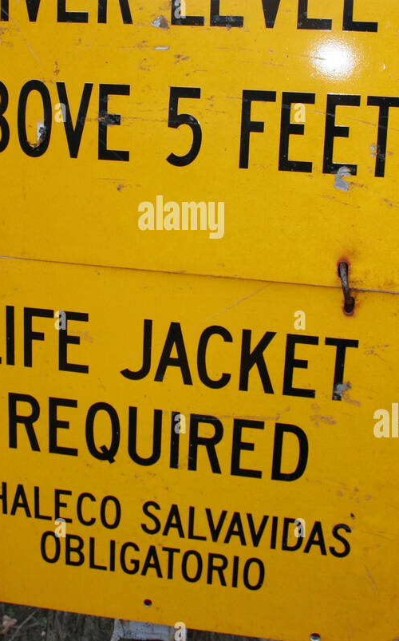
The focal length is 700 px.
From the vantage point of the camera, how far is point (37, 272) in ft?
4.02

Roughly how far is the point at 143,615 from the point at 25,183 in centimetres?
82

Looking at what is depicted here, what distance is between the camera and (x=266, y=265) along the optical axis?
1.16 metres

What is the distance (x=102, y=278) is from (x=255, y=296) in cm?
27

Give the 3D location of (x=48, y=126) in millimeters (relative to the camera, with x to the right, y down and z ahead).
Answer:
(-261, -335, 1176)

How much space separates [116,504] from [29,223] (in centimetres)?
54

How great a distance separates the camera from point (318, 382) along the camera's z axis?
120 cm

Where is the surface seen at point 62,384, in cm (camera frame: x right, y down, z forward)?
(-25, 11, 128)

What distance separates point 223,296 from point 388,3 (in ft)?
1.76

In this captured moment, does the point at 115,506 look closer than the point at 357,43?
No

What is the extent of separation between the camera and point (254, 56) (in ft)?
3.61

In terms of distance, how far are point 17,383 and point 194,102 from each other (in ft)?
1.97

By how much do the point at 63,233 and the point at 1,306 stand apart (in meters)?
0.18

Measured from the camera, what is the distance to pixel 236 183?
114 centimetres

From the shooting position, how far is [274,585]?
4.26 ft

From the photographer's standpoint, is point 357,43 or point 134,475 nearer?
point 357,43

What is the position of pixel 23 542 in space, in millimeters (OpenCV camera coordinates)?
(-335, 418, 1365)

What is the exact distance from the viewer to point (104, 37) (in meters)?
1.13

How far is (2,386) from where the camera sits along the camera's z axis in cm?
131

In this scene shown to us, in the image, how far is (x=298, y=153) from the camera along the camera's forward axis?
1.12m
